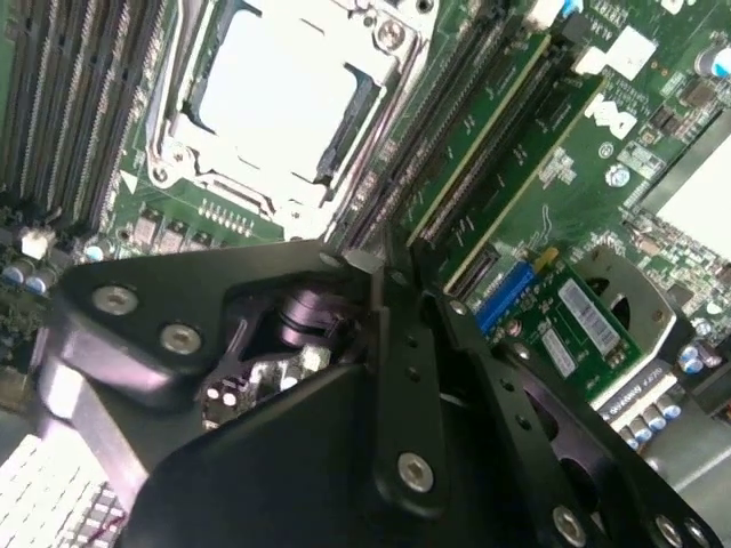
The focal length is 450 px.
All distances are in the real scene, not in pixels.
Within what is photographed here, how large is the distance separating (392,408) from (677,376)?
0.198 metres

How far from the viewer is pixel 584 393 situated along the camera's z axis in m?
0.131

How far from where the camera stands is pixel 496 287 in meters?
0.192

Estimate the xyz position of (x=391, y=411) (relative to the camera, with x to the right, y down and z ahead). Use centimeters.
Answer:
(0.4, 2.3, 7.4)

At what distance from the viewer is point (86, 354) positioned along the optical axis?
0.223 ft

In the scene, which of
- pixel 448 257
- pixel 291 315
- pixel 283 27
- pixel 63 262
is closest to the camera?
pixel 291 315

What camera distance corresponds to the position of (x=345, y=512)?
2.42 inches

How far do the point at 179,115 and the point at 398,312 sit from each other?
0.104m

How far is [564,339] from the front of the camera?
0.147 metres

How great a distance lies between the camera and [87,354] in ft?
0.223

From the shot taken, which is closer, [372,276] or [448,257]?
[372,276]

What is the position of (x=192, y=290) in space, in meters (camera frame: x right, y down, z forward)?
(-0.032, 0.004, 0.083)

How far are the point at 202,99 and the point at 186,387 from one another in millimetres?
113

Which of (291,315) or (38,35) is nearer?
(291,315)

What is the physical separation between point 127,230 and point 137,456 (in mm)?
140

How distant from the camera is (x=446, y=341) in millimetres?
113

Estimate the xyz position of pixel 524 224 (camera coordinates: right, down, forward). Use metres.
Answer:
(0.063, -0.018, 0.178)

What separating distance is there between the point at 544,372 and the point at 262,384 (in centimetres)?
14.3

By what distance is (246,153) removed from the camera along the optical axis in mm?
158

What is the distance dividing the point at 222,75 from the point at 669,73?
0.149 meters

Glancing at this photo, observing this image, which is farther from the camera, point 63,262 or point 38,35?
point 63,262

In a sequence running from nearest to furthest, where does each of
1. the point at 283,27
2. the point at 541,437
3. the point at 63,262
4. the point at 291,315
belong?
the point at 541,437 → the point at 291,315 → the point at 283,27 → the point at 63,262

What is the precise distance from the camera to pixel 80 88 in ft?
0.497
